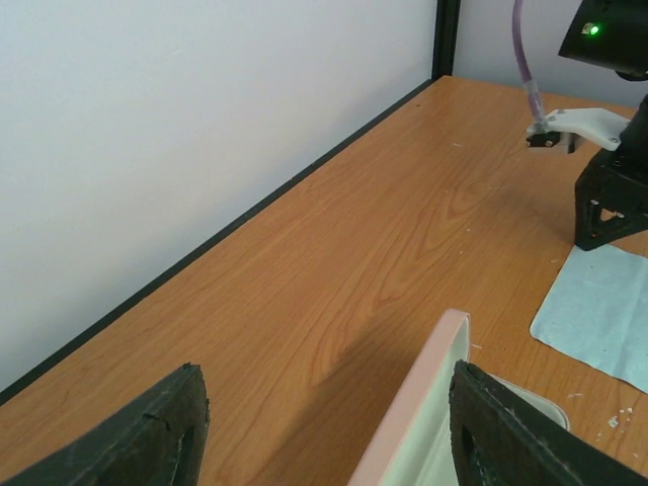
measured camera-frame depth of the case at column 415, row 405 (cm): 21.0
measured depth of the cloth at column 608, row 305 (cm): 33.4
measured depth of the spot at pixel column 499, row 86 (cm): 65.7
